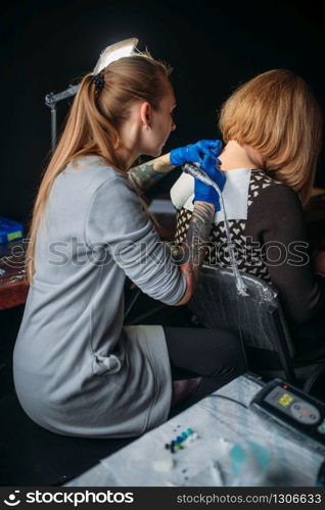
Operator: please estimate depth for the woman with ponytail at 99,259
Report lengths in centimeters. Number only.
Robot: 159
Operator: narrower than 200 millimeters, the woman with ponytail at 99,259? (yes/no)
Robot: No.
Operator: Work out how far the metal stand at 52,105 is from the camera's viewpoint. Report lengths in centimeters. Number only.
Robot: 226
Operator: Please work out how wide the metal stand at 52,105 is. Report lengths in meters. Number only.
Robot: 0.03
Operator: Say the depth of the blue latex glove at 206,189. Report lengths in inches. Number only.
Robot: 71
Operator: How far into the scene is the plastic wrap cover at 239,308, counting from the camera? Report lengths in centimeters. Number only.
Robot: 177
